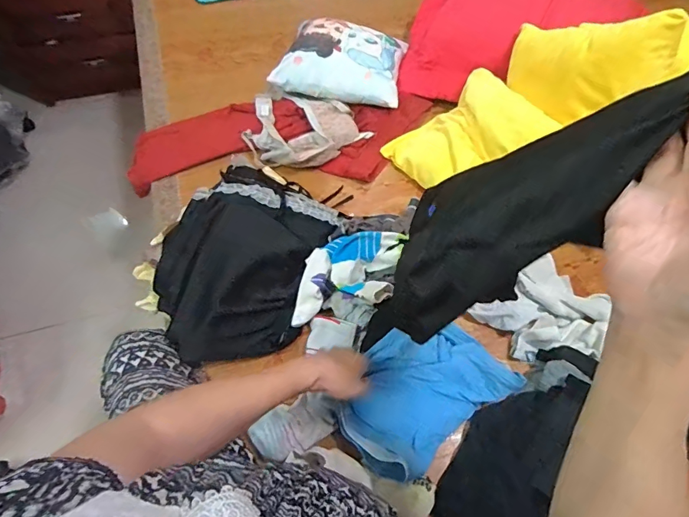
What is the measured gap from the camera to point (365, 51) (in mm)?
1008

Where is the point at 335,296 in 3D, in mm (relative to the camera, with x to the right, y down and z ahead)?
(-16, 69, 772)

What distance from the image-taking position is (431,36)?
1.048 meters

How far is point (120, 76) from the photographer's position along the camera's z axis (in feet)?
5.265

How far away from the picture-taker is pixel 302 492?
15.02 inches

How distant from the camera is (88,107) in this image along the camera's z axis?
5.058 feet

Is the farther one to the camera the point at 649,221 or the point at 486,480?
the point at 486,480

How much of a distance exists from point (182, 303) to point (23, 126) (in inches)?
45.60

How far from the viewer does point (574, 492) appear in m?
0.330

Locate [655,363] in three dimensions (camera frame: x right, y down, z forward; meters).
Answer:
(0.209, 0.070, 0.286)

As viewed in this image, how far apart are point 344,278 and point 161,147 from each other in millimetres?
519

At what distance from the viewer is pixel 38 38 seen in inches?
52.61

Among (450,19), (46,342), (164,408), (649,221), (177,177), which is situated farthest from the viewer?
(46,342)

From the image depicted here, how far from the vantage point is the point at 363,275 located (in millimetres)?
788

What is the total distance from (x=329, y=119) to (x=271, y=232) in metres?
0.344

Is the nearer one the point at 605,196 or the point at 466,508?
the point at 605,196

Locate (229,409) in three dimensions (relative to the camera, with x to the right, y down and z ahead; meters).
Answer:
(-0.122, 0.160, 0.452)

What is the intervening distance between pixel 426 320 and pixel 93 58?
1.626 meters

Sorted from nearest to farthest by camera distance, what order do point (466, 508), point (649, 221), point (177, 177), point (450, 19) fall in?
point (649, 221) < point (466, 508) < point (177, 177) < point (450, 19)

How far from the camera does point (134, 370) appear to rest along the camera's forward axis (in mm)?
641

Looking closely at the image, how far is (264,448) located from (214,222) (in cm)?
38.8

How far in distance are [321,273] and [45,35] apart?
130.5cm

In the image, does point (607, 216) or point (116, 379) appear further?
point (116, 379)
